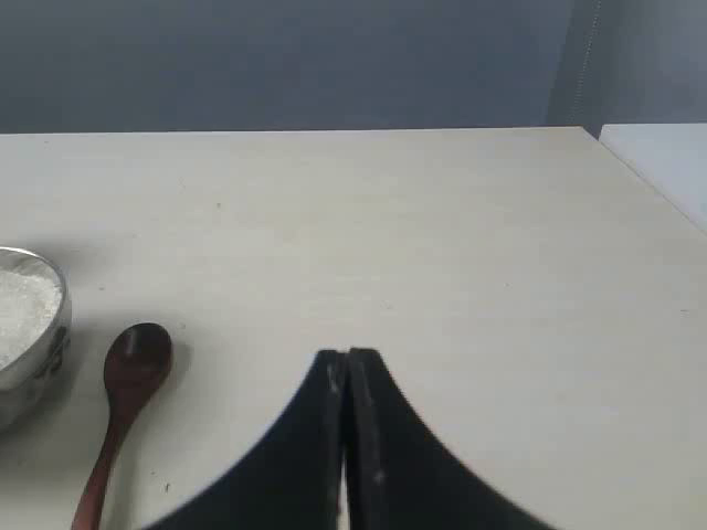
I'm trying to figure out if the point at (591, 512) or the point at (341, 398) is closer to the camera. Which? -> point at (341, 398)
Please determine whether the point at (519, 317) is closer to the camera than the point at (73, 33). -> yes
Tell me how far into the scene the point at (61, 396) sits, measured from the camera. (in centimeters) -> 33.0
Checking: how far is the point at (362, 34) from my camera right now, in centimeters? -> 85.9
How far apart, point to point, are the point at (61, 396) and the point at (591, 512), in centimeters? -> 30.3
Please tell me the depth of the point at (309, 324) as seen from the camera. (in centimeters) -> 38.6
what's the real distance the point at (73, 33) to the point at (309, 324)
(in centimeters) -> 65.3
